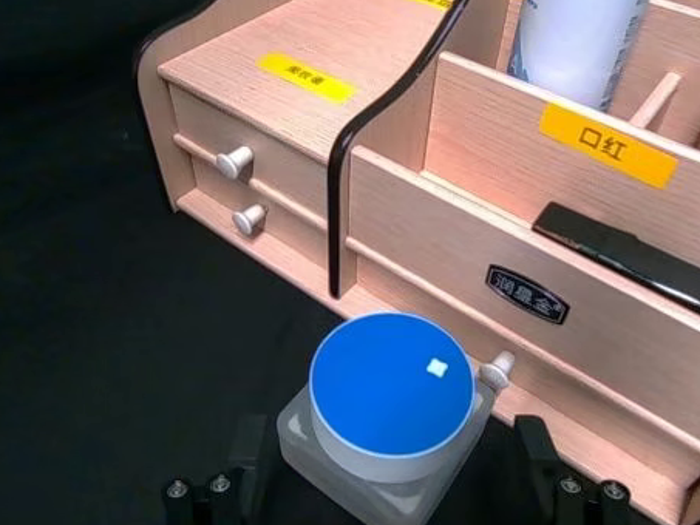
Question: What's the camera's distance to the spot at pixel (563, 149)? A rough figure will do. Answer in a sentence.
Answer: The z-distance from the camera to the spot at pixel (563, 149) is 23 centimetres.

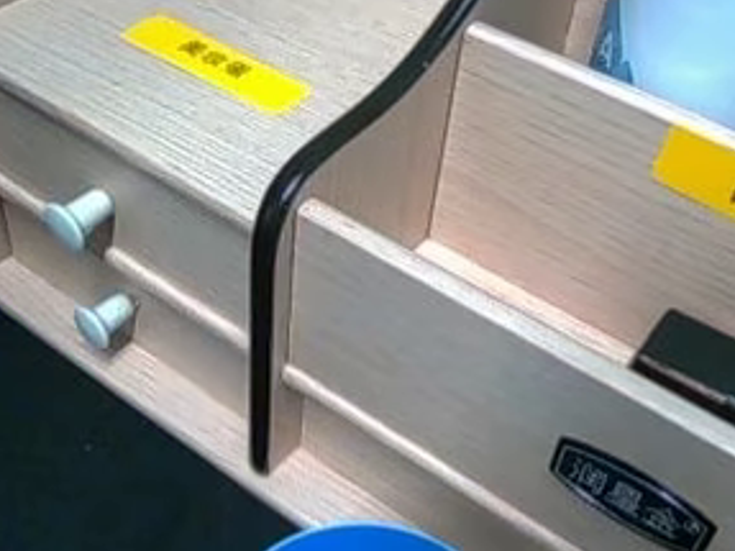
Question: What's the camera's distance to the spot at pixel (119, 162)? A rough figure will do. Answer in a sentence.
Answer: The z-distance from the camera to the spot at pixel (119, 162) is 22 centimetres.

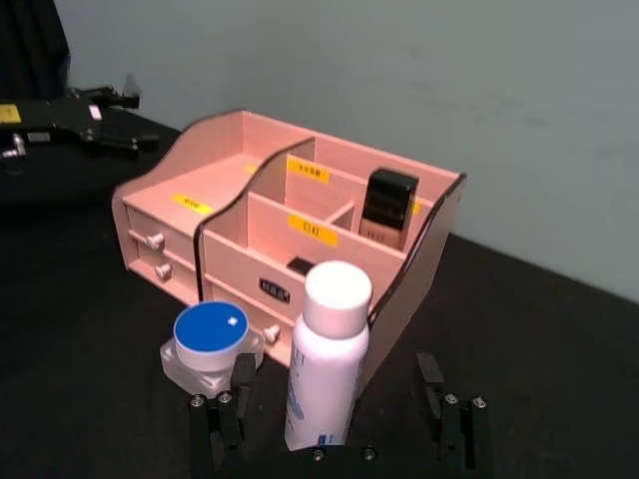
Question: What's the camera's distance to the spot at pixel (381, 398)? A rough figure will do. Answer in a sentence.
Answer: The z-distance from the camera to the spot at pixel (381, 398) is 32 centimetres.

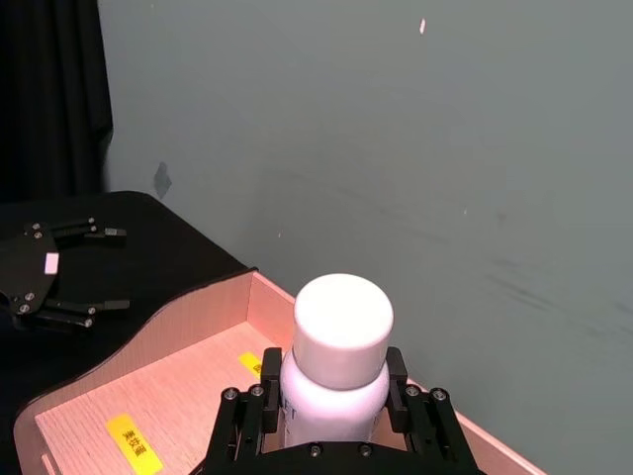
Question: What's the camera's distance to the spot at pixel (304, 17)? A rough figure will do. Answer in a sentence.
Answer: The z-distance from the camera to the spot at pixel (304, 17) is 46 centimetres.

